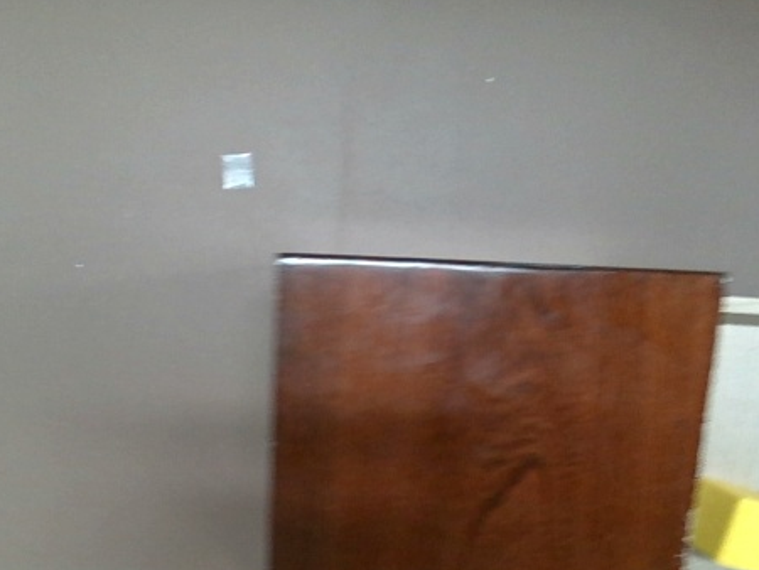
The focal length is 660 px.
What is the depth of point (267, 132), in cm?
56.8
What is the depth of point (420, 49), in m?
0.552
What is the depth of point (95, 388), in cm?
60.8
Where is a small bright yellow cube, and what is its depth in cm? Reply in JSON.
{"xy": [751, 533], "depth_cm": 43.5}
